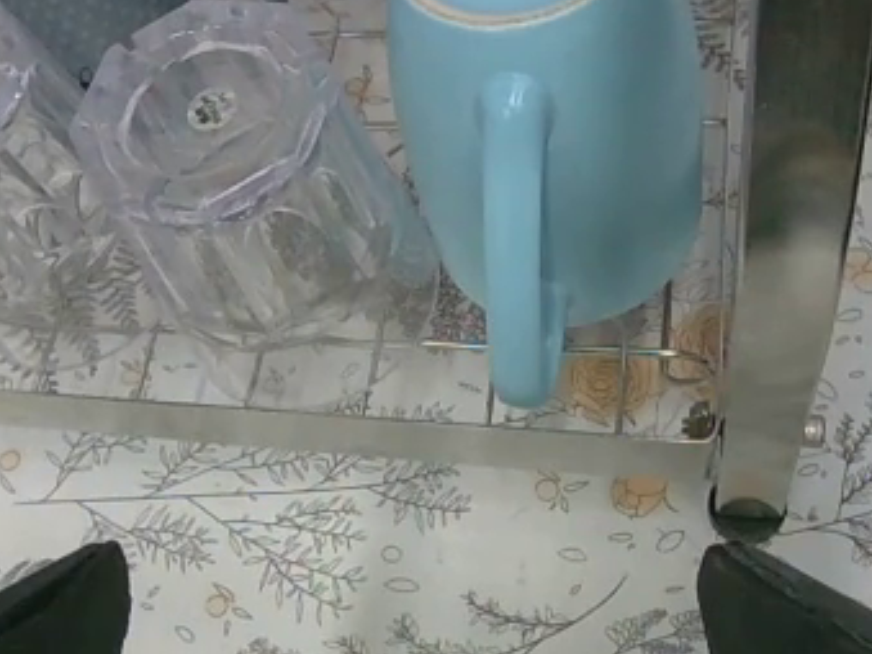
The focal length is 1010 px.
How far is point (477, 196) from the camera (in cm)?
24.5
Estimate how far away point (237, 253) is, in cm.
24.2
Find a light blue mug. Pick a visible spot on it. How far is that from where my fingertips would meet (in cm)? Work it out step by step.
Where the fingertips would meet: at (416, 570), depth ≈ 14.9 cm
Light blue mug: at (541, 9), depth ≈ 20.8 cm
Forward = object depth − fingertip depth = 20.8 − 14.9 = 5.9 cm
Right of the fingertips ≈ 2.6 cm
Down from the fingertips ≈ -10.9 cm
Total distance = √(forward² + right² + down²) = √(5.9² + 2.6² + (-10.9)²) = 12.7 cm
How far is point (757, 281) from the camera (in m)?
0.193
